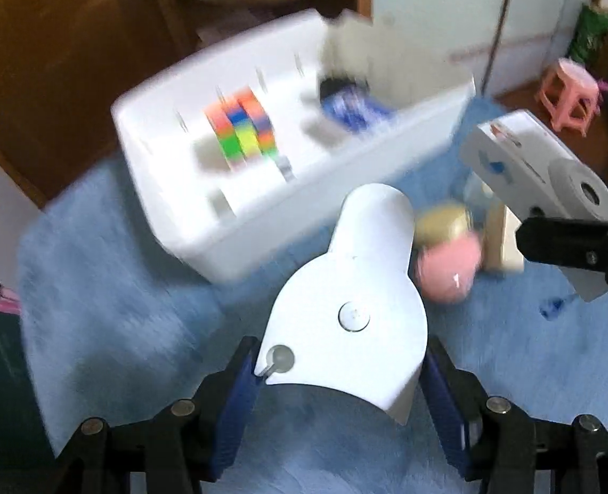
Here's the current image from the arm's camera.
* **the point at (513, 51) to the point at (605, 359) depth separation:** 92.6 centimeters
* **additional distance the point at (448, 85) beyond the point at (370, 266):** 17.2 centimeters
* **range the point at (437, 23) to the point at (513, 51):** 67.2 centimeters
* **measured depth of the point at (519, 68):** 124.1 centimeters
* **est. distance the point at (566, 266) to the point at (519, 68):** 179.5 centimeters
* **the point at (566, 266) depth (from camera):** 8.7 centimeters
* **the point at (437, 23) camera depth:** 80.1 centimeters
